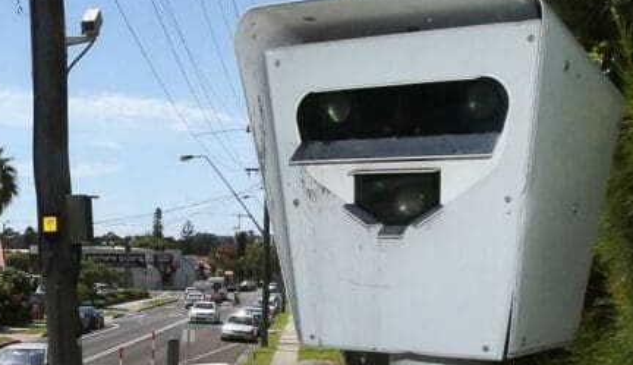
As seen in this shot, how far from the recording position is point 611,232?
2452mm

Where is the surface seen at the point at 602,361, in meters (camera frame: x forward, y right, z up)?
(2.53, 0.76, -0.48)

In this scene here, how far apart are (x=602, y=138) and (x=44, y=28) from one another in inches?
345

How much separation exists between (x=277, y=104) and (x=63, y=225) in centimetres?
835

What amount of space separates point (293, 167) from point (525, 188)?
1.74 ft

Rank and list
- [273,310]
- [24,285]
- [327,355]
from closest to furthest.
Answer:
1. [327,355]
2. [24,285]
3. [273,310]

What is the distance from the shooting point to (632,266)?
2.37m

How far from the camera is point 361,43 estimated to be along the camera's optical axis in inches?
77.2

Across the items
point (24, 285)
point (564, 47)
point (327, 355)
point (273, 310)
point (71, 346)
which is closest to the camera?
point (564, 47)

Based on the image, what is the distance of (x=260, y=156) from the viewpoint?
2220 mm

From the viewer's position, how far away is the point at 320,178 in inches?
80.0

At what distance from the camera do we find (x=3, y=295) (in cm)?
4885

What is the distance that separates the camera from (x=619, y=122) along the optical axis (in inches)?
84.9

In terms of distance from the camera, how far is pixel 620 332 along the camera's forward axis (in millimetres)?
2384

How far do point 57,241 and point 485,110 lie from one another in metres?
8.68

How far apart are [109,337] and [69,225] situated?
1358 inches

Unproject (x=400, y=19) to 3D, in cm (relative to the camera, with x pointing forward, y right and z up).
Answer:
(200, 18, 34)

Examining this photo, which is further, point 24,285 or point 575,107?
point 24,285

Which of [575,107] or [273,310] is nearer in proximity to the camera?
[575,107]

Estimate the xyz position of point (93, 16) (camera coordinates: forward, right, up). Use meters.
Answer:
(11.13, -2.61, 1.94)

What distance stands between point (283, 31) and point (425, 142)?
1.46ft

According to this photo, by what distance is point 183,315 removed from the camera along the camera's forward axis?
64.8m

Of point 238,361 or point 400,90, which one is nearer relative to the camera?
point 400,90
